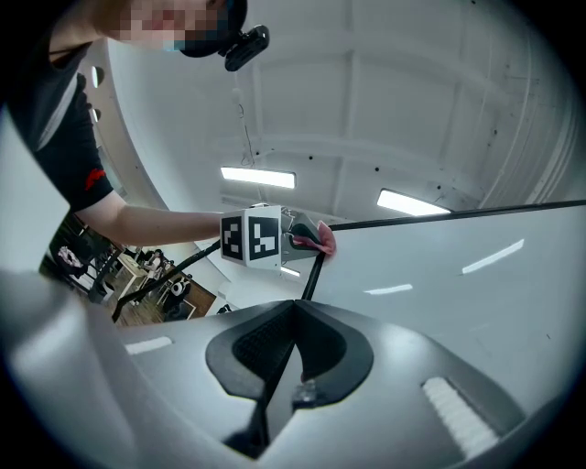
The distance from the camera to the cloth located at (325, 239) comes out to 0.3 metres.
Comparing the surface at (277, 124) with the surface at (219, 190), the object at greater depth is the surface at (219, 190).
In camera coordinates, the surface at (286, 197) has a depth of 2.9 metres.
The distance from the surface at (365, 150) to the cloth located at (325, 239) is 2.1 metres.
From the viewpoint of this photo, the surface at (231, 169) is 1.8 metres away.
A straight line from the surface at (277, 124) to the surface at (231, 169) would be 1.1 metres long.
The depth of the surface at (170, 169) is 2.2 metres.
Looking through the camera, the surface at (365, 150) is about 1.7 metres away.
